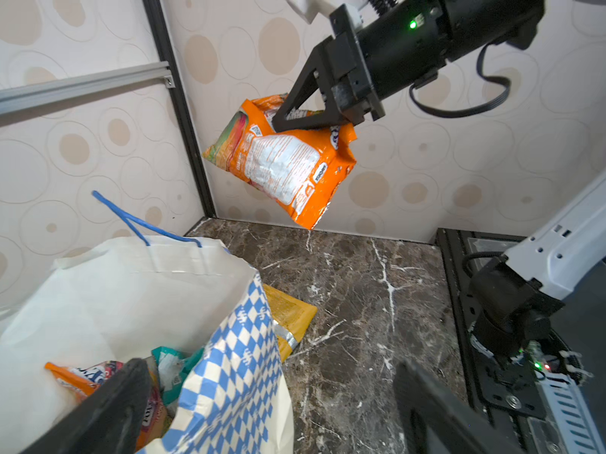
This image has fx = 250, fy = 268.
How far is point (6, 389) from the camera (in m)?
0.262
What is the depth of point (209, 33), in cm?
64.3
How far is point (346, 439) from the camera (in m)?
0.347
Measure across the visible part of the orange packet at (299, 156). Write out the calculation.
True size ≈ 12.4 cm
Edges: (236, 112), (338, 184)
Apparent size = sqrt((338 - 236)^2 + (184 - 112)^2) = 125 px
